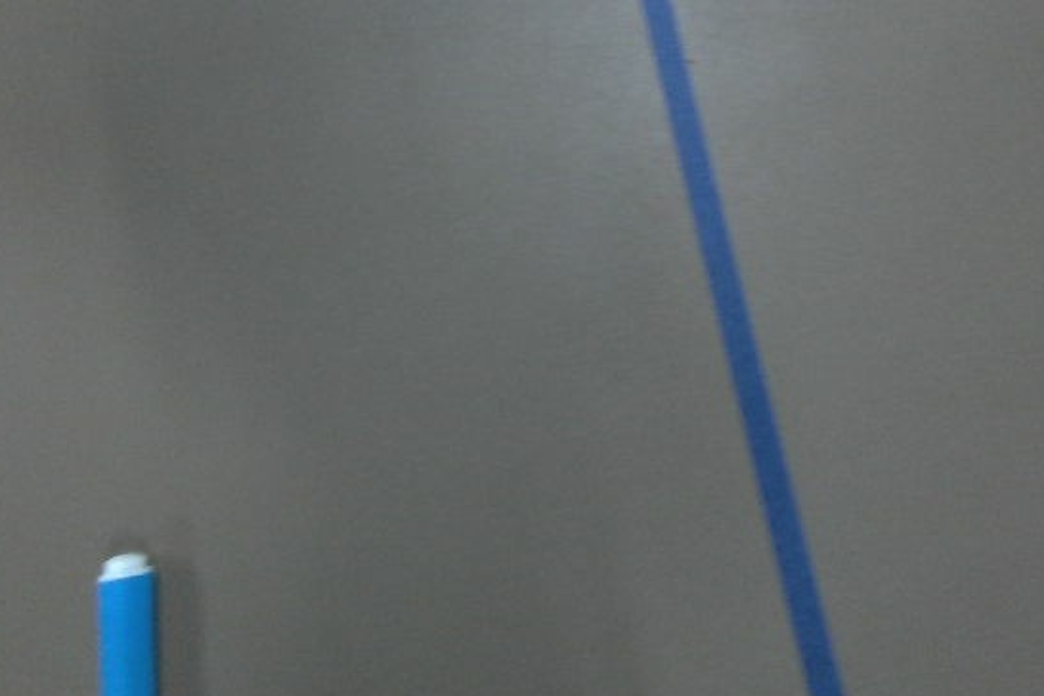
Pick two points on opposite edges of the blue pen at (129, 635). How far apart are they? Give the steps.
Real span ≈ 1.7 cm
Edge pixels: (100, 636), (155, 635)
Apparent span = √((155 - 100)² + (636 - 635)²) = 55 px
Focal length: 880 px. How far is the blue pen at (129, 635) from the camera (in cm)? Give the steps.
Distance = focal length · real span / apparent span = 880 · 1.7 / 55 = 27.2 cm
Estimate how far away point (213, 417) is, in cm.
29.1
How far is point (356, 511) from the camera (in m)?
0.281
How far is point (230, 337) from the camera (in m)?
0.296
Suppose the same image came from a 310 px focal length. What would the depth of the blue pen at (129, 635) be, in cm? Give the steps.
Distance = focal length · real span / apparent span = 310 · 1.7 / 55 = 9.6 cm
